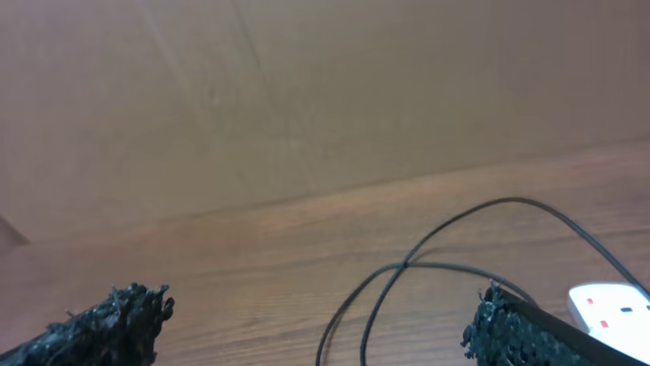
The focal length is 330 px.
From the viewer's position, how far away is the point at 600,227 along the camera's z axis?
38.7 cm

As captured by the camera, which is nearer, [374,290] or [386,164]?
[374,290]

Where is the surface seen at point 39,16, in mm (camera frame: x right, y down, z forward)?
(-439, -255, 507)

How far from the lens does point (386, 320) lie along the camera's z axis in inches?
15.05

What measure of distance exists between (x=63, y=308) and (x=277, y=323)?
0.461 metres

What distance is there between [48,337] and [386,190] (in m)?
0.538

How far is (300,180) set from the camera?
0.619 meters

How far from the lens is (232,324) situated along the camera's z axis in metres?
0.450

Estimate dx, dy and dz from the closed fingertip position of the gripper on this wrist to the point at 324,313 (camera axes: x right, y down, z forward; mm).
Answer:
(3, 132, 322)

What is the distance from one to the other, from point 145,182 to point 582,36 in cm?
76.8

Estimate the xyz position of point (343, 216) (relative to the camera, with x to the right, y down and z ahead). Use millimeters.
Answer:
(37, 58, 555)

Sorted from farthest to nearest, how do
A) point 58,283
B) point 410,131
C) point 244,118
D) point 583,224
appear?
point 58,283
point 244,118
point 410,131
point 583,224

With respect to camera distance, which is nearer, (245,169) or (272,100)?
(272,100)

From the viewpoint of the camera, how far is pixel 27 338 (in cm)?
57.1

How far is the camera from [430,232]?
0.466 meters

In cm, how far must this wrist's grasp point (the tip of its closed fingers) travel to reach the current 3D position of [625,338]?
29.9

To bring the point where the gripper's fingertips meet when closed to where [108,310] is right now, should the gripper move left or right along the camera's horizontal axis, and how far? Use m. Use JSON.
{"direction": "left", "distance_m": 0.048}

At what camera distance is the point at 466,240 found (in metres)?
0.435

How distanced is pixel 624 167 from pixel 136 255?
0.837 metres

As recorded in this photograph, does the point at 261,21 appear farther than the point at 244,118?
No

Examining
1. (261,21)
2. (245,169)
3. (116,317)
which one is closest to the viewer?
(116,317)

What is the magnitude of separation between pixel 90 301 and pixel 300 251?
408 millimetres

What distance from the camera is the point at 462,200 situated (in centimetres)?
49.5

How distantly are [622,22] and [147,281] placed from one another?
0.793 meters

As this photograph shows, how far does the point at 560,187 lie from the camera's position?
1.489 feet

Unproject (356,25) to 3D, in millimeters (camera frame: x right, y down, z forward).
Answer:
(47, -211, 446)

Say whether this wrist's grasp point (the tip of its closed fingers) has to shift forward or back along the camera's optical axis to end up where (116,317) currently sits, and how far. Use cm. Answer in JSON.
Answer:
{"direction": "back", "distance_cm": 2.1}
